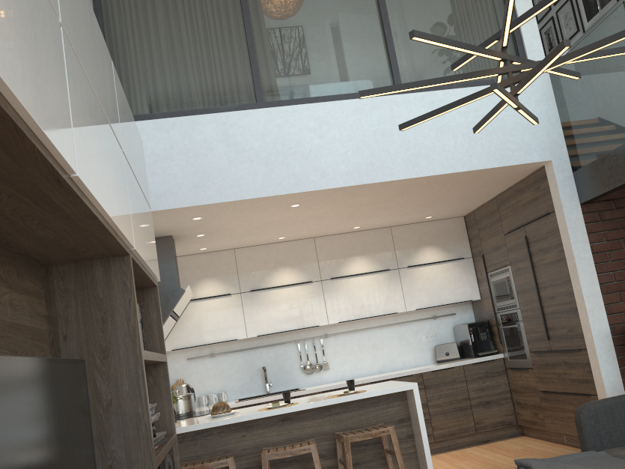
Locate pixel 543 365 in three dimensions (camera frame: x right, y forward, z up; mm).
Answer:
(2121, 6033, -1209)

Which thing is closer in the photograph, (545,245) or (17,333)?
(17,333)

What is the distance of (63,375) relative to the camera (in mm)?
2001

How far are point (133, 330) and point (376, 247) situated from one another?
16.2 feet

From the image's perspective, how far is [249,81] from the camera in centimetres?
524

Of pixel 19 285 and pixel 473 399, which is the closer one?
pixel 19 285

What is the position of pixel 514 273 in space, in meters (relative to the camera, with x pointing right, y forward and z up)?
(1.95, 6.35, -0.38)

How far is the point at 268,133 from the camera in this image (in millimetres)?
5126

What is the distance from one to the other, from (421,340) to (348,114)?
3.18 m

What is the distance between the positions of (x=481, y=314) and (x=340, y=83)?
3.32 m

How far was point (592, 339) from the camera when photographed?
515cm

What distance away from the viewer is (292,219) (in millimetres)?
6043

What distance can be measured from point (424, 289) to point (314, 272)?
48.0 inches

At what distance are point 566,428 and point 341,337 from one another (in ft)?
8.29

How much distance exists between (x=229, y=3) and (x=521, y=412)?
187 inches

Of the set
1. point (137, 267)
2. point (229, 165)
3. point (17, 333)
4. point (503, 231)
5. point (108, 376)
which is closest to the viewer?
point (17, 333)

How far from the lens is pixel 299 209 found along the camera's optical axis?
18.6ft

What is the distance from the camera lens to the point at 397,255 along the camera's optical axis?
7.23 metres

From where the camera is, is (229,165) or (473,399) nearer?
(229,165)

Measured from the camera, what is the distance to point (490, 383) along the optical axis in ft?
22.3

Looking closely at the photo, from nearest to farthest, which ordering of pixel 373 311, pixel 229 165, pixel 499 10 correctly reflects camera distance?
pixel 229 165
pixel 499 10
pixel 373 311

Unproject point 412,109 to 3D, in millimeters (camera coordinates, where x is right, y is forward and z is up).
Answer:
(808, 5318, 1009)

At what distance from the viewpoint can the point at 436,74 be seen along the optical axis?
5.46m
